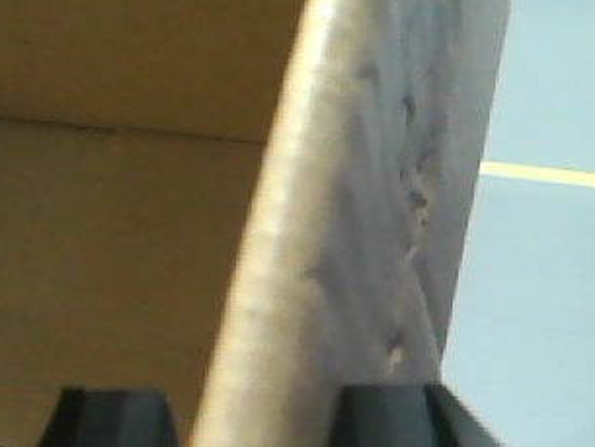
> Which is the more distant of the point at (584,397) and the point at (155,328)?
the point at (584,397)
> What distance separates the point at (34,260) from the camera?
roughly 35.6cm
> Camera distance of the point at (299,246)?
roughly 9.3cm
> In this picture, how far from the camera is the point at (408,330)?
roughly 15.7cm
